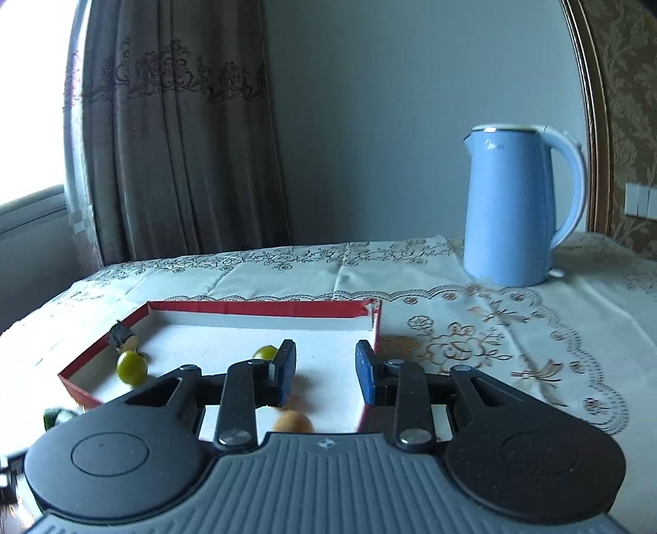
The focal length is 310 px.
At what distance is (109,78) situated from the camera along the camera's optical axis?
605mm

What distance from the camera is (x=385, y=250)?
0.585 meters

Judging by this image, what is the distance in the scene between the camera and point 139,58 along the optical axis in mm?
676

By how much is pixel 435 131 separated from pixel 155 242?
102.1cm

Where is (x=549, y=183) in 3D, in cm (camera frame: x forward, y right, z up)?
(33.4, 31.2, 12.6)

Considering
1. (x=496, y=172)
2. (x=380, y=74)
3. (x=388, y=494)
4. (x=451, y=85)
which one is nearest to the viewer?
(x=388, y=494)

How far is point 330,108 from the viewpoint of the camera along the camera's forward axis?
1.113 metres

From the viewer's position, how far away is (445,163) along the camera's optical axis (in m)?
0.989

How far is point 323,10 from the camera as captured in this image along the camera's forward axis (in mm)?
945

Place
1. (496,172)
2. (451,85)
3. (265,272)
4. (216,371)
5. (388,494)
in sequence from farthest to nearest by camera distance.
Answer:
(451,85) → (265,272) → (496,172) → (216,371) → (388,494)

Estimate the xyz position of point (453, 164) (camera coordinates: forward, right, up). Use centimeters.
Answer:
(97.7, 44.9, 38.9)

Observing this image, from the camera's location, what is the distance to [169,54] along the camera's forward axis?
746mm

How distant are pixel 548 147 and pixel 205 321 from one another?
0.521m

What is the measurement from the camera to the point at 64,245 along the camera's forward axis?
28.93 inches

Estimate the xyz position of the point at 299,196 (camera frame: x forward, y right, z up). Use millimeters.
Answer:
(1329, -117, 340)

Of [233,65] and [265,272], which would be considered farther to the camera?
[233,65]

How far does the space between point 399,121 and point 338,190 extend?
37.7 cm

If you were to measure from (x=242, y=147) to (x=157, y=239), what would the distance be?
1.778 ft

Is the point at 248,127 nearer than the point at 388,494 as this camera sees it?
No

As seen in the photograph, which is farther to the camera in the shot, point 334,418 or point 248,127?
point 248,127

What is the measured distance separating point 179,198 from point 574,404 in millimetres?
1091

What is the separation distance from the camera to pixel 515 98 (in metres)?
0.737

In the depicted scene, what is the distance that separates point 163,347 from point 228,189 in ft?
3.195
